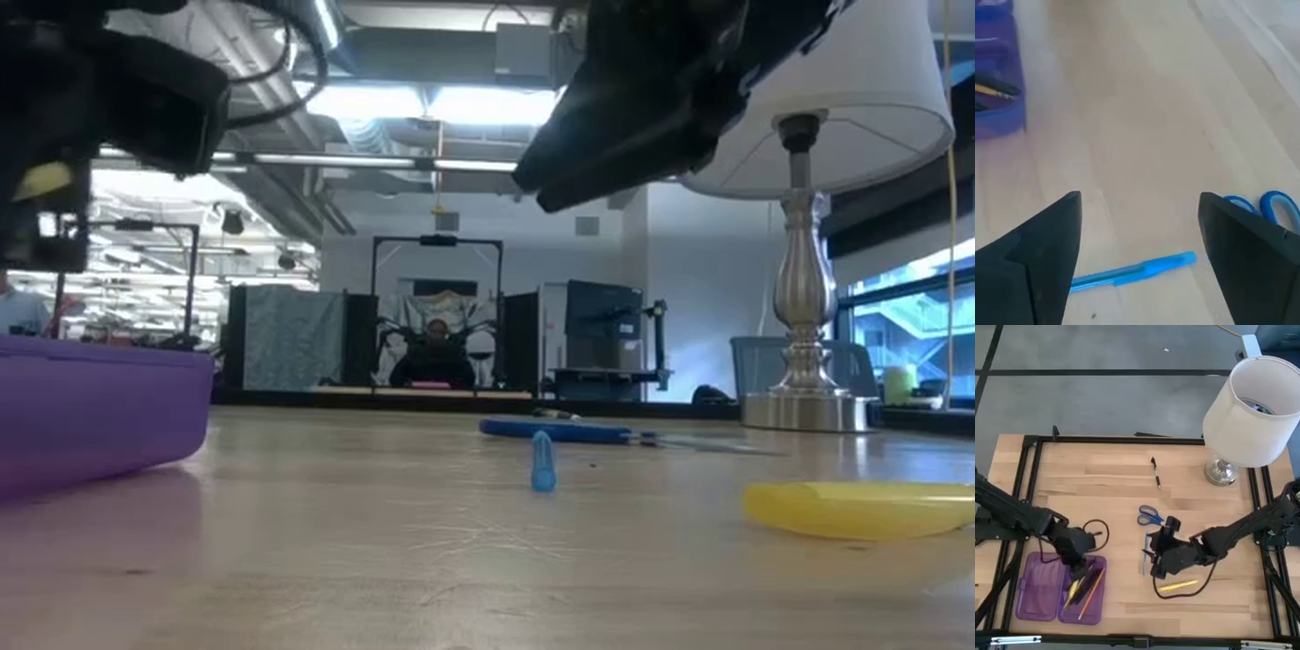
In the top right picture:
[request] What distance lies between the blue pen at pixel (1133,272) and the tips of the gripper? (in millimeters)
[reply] I'd put it at 119 mm.
